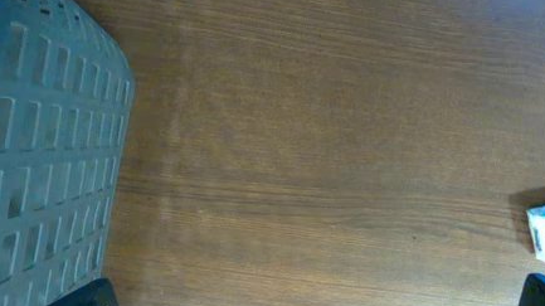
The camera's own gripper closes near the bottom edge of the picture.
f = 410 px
- the grey perforated basket at x=28, y=117 lateral displacement from the jaws (mm): 161 left
- viewer distance to the grey perforated basket at x=28, y=117 (mm): 221
